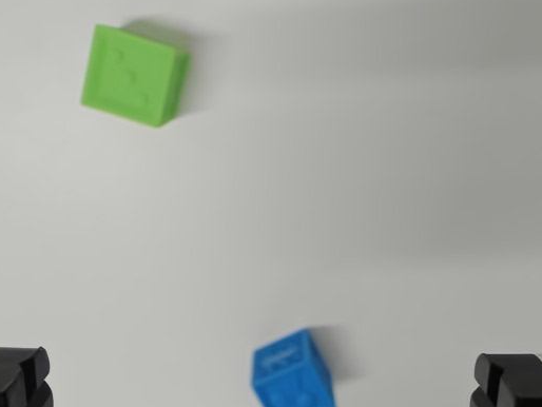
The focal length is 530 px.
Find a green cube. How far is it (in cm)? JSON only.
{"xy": [133, 75], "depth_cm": 35.7}
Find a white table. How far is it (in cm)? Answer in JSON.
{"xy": [401, 180], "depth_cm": 42.8}
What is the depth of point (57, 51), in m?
0.405
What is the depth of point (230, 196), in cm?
43.5
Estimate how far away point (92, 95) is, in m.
0.361
